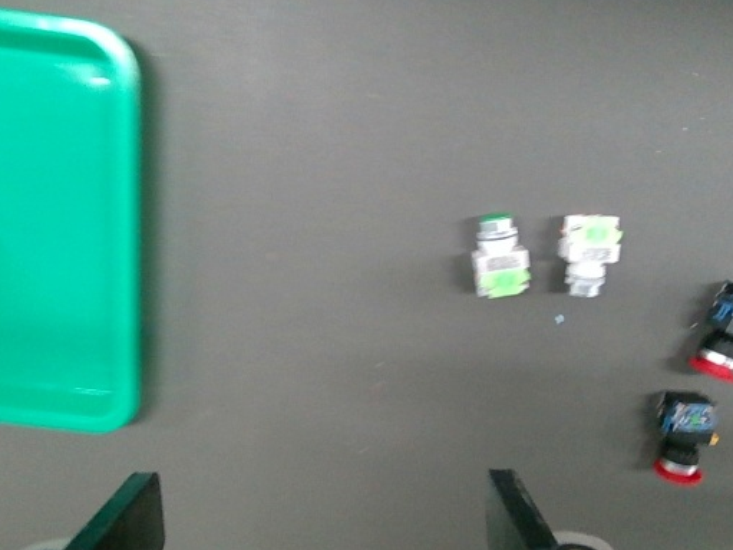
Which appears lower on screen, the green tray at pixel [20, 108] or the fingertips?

the fingertips

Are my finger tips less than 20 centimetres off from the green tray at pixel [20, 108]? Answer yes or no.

no

